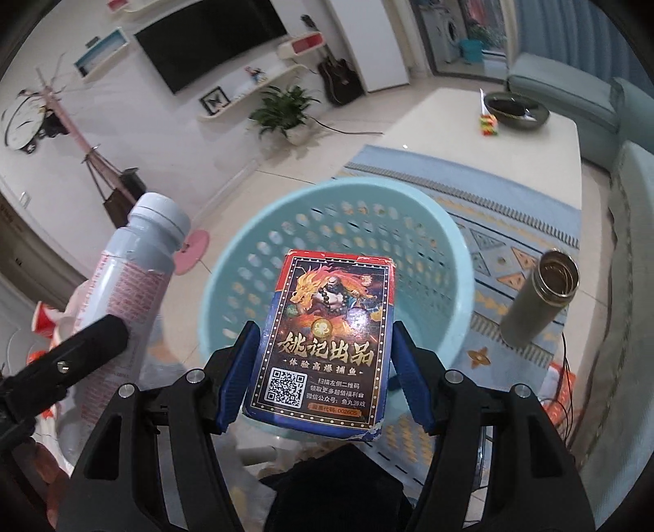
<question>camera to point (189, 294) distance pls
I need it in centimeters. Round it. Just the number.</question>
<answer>134</answer>
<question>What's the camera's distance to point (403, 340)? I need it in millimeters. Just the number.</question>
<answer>101</answer>
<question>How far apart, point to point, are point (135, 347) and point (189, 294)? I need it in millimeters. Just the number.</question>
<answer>1448</answer>
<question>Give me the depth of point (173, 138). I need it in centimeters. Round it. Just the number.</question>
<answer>134</answer>
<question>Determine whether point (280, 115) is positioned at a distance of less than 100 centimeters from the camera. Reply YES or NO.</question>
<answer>NO</answer>
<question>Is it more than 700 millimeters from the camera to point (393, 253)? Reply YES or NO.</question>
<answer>NO</answer>
